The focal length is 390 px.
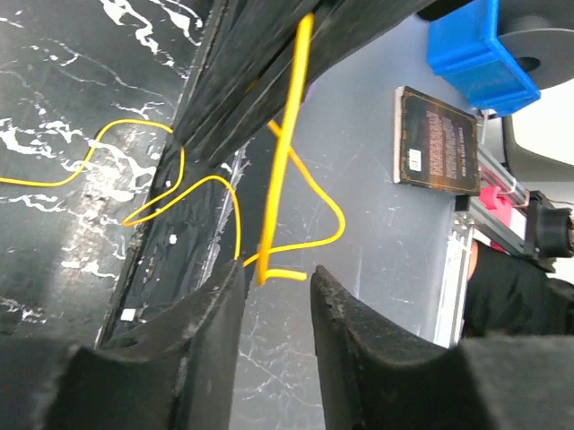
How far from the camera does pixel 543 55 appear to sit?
611 millimetres

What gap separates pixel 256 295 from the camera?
16.17 inches

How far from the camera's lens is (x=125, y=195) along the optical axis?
328 mm

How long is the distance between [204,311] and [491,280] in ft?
2.880

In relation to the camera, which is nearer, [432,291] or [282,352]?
[282,352]

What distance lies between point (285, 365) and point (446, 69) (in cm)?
53.5

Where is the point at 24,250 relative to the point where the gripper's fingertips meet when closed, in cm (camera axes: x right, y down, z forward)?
(-18.7, 0.7, 12.9)

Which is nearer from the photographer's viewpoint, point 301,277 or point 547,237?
point 301,277

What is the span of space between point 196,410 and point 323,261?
1.370 ft

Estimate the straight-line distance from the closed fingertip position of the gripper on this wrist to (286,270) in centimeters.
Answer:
29.1

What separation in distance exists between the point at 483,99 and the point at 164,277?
2.204 feet

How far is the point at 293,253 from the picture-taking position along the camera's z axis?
1.463 ft

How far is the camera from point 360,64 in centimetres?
54.4

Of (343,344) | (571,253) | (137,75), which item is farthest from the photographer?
(571,253)

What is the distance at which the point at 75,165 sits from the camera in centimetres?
30.4

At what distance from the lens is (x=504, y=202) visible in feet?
2.719

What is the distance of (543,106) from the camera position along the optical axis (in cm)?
203.5

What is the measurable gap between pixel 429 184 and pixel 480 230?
0.237m

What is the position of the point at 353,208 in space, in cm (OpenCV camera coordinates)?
(8.9, -0.9, 51.9)

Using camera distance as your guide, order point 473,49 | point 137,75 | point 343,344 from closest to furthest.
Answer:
point 343,344 < point 137,75 < point 473,49

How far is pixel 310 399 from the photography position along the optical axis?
1.496 feet

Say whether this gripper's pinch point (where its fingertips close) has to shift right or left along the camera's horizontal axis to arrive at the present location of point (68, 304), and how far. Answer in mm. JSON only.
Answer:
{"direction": "left", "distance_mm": 164}

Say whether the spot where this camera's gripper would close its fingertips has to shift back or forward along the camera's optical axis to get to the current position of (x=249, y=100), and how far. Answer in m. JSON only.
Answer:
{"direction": "back", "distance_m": 0.063}

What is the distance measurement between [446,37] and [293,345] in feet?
1.771

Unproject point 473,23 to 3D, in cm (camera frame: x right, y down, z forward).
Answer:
(28.4, -29.1, 59.1)

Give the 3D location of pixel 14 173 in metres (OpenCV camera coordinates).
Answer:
(-0.198, -0.030, 0.277)

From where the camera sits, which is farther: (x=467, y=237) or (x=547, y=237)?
(x=547, y=237)
